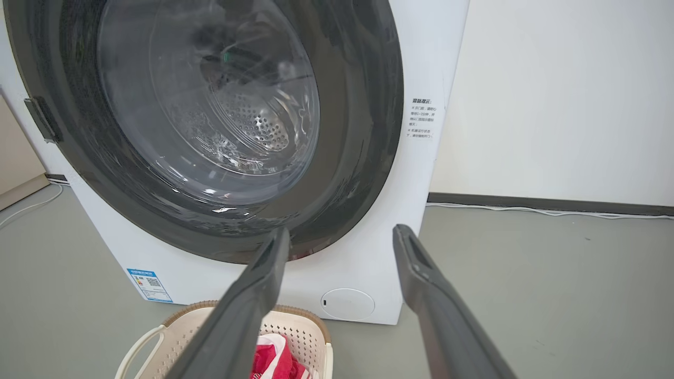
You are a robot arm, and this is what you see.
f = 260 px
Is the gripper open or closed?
open
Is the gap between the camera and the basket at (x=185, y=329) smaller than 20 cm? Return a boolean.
false
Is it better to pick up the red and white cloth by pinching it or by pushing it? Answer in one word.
pinching
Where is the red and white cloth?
in the basket
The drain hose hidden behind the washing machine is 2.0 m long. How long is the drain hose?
The drain hose is 2.0 m long.
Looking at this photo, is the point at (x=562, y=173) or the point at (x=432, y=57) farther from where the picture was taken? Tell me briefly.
the point at (x=562, y=173)
